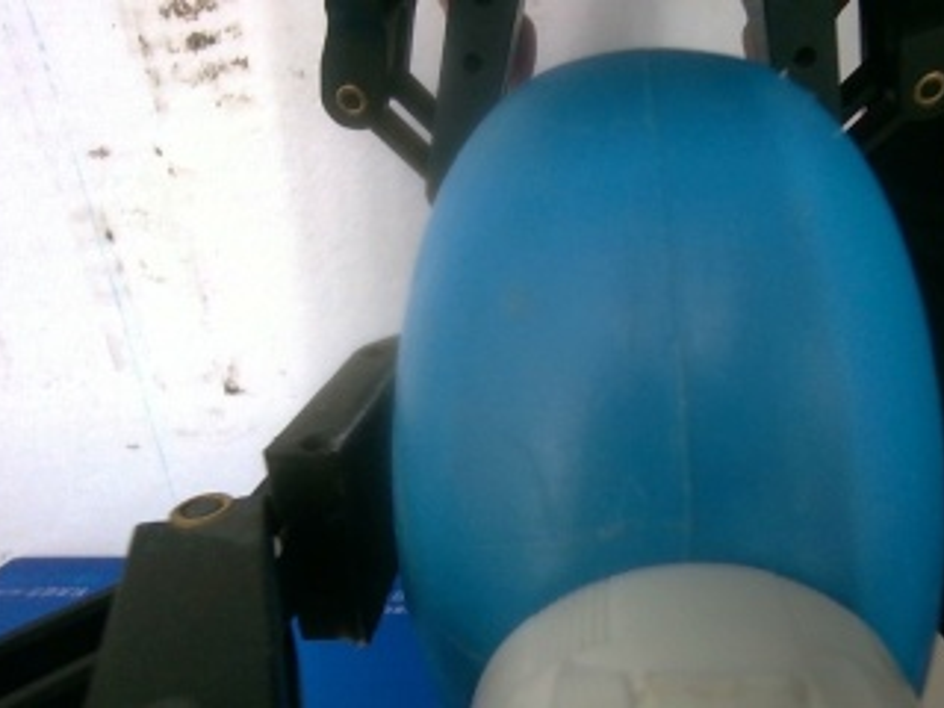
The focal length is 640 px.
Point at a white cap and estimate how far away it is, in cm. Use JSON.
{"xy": [697, 644], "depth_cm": 5.3}
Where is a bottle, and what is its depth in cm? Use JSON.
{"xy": [668, 367], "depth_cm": 6.2}
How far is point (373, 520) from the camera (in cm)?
8.1
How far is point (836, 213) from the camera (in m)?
0.066
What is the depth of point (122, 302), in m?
0.263
